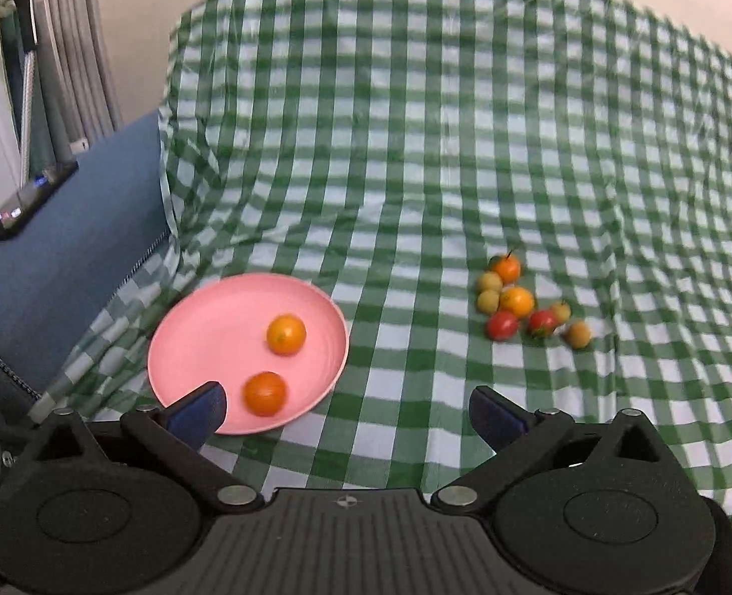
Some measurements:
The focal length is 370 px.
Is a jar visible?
No

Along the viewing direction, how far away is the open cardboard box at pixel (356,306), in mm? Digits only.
Not in this picture

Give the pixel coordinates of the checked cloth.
(452,138)

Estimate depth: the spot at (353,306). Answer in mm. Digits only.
414

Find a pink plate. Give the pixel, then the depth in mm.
(201,334), 365 millimeters

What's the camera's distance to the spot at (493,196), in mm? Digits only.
567

